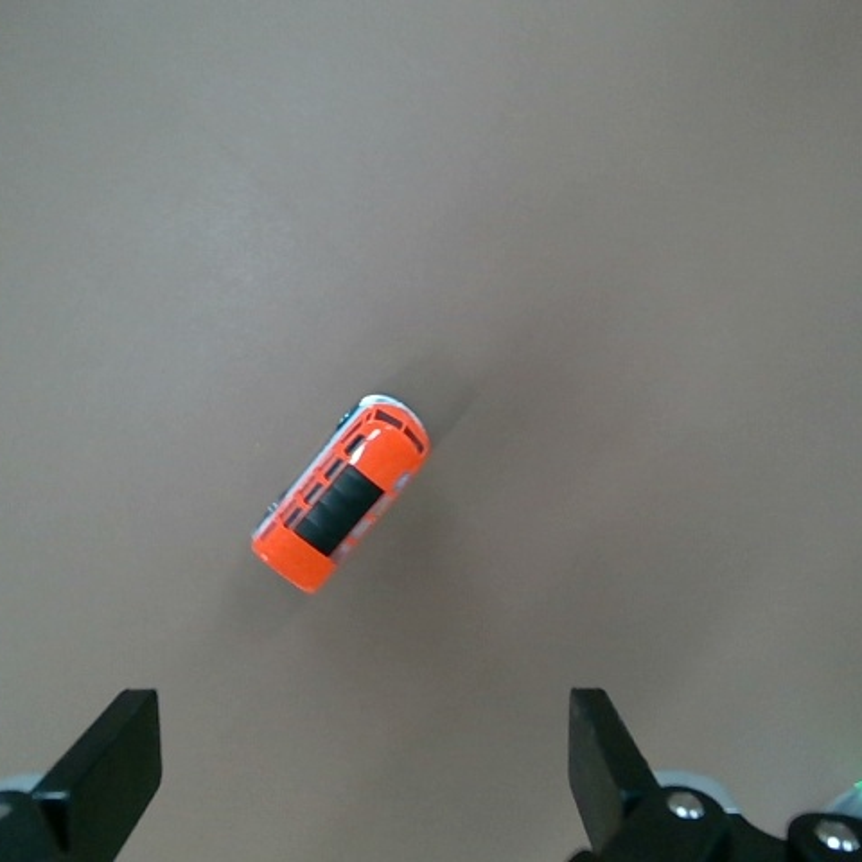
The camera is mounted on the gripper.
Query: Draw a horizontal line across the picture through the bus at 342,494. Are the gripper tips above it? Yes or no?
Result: No.
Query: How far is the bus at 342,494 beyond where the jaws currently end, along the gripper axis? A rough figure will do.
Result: 0.23 metres.
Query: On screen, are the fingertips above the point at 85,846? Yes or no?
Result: Yes.
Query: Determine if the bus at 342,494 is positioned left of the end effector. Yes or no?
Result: Yes.
